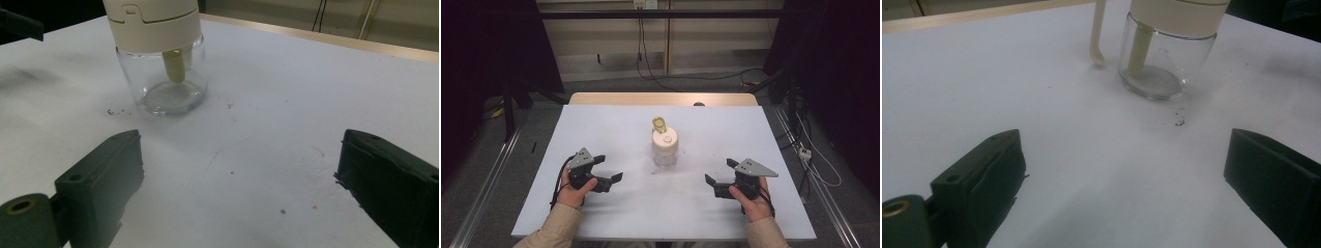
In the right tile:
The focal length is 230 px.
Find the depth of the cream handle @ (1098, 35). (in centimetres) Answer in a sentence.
The range from the camera to the cream handle @ (1098, 35) is 23.6 centimetres.
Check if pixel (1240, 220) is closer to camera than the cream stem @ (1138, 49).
Yes
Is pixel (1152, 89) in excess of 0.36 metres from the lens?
No
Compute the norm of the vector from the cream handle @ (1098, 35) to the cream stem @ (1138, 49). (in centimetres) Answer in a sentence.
Between the cream handle @ (1098, 35) and the cream stem @ (1138, 49), the distance is 5.2 centimetres.
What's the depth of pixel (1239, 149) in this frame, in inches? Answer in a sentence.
Pixel (1239, 149) is at a depth of 3.0 inches.
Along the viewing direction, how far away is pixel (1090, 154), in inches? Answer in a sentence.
Relative to the camera, pixel (1090, 154) sits at a depth of 6.8 inches.
